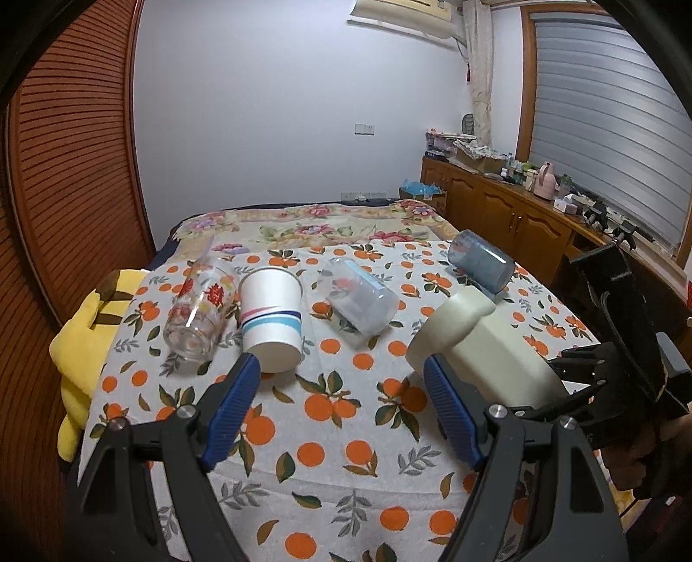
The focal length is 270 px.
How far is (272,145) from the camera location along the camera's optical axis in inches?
70.83

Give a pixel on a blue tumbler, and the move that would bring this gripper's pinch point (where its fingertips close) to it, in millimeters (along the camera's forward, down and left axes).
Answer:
(480,260), offset (226, -76, -203)

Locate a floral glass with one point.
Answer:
[199, 309]

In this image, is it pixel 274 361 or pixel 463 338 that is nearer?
pixel 463 338

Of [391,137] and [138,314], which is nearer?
[138,314]

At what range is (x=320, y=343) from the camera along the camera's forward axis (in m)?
0.27

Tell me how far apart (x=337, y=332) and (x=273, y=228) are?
3.170ft

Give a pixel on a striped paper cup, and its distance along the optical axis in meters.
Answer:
(271,318), 0.218 meters

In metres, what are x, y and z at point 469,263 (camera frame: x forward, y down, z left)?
(0.373, -0.036, -0.191)

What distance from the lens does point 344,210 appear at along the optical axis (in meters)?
1.38

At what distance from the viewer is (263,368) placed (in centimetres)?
22.6

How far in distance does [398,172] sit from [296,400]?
92.83 inches

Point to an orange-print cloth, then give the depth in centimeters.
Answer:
[337, 407], 21.1 centimeters

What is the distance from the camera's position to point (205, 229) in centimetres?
107.6

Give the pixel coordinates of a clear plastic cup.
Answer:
(358, 296)

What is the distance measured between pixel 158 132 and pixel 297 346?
221.7 cm

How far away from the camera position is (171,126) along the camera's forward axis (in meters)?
1.43

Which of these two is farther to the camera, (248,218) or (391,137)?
(391,137)

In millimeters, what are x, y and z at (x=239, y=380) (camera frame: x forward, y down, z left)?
(94, 36, 41)

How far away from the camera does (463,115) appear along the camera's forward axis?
1.97 metres

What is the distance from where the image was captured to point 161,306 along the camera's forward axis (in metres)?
0.29

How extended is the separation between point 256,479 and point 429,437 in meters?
0.14
